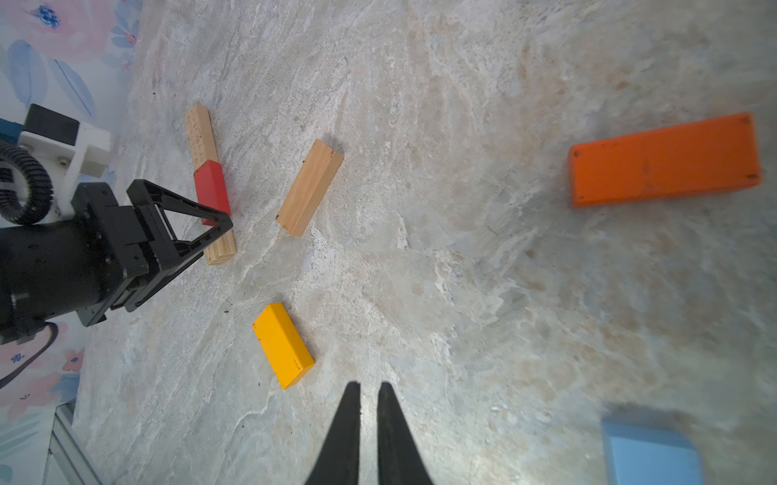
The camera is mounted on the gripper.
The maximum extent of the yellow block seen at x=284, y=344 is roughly 63mm.
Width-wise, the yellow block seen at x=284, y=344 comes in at 34mm.
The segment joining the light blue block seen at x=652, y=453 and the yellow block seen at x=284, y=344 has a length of 222mm.
